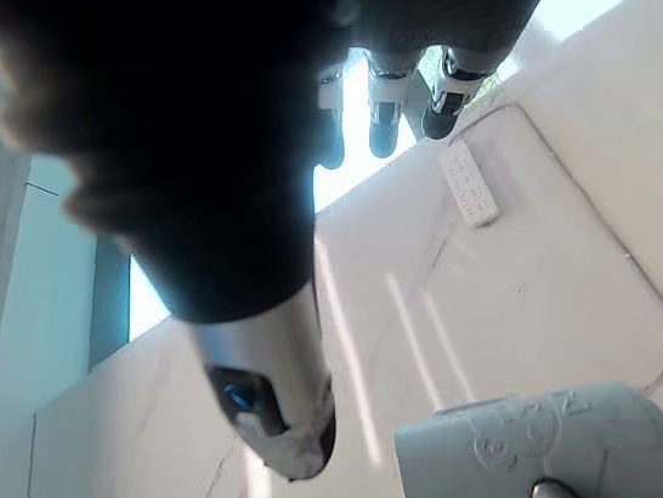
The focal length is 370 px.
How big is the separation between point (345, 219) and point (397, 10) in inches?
36.59

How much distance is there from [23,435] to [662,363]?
1.738 m

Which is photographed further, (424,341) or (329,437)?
(424,341)

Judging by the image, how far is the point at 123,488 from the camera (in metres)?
0.978

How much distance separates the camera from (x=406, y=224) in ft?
2.915

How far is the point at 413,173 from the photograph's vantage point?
93.2 centimetres

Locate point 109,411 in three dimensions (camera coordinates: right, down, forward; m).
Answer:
(-0.678, 0.496, 1.115)

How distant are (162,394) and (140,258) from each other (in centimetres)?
114.6

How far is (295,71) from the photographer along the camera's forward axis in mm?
57

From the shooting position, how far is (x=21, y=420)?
4.044 feet

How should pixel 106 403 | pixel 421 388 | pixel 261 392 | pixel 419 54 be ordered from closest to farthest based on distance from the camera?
pixel 261 392 → pixel 419 54 → pixel 421 388 → pixel 106 403

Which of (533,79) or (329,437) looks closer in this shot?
(329,437)

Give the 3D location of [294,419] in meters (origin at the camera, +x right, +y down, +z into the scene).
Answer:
(-0.007, 0.032, 0.067)

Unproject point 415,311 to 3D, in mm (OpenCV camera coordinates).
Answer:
(185, 138, 796)

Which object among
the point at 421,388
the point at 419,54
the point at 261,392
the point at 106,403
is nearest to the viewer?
the point at 261,392

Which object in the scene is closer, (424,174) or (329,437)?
(329,437)

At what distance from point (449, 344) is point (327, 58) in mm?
744

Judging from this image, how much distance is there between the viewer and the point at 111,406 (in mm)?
1118

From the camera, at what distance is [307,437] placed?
2.82 inches

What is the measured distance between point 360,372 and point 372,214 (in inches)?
15.71

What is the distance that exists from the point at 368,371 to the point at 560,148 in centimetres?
60.2

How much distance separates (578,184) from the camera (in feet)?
2.222

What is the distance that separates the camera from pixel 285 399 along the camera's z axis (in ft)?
0.214
